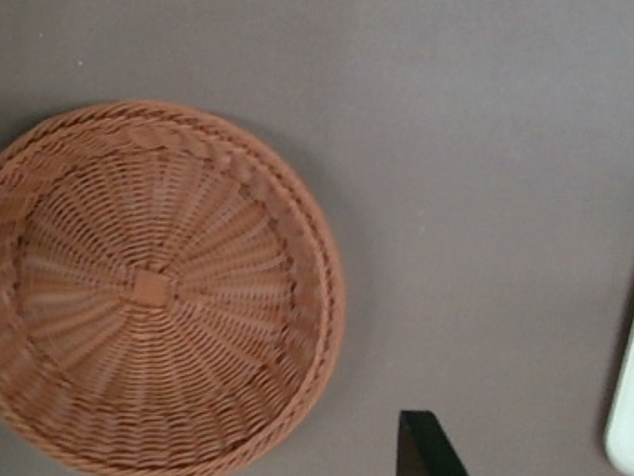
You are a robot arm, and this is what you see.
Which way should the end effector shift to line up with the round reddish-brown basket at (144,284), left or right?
left

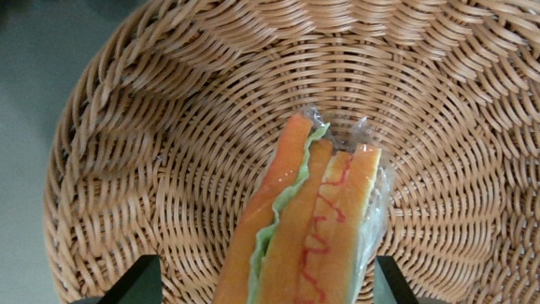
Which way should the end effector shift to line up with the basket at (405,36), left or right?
right

